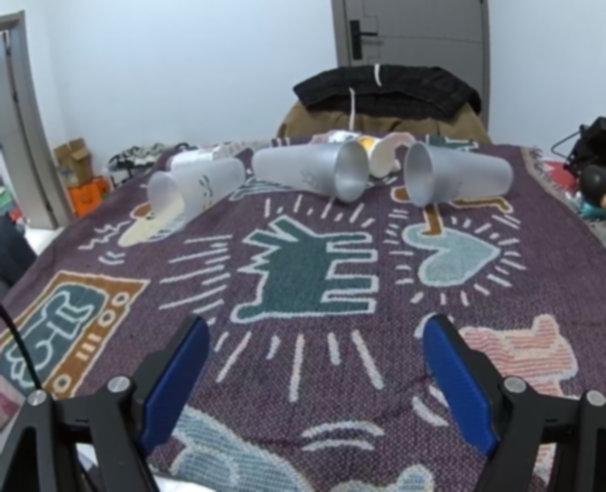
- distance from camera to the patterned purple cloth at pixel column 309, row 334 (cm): 25.2
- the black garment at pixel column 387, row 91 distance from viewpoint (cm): 72.6
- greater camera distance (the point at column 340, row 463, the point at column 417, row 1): point at column 417, row 1
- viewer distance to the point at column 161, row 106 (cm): 186.1
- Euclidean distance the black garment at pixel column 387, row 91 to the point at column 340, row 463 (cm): 79.8
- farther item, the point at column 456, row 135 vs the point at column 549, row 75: point at column 549, row 75
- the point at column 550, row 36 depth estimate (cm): 72.0
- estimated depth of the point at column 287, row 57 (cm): 159.3
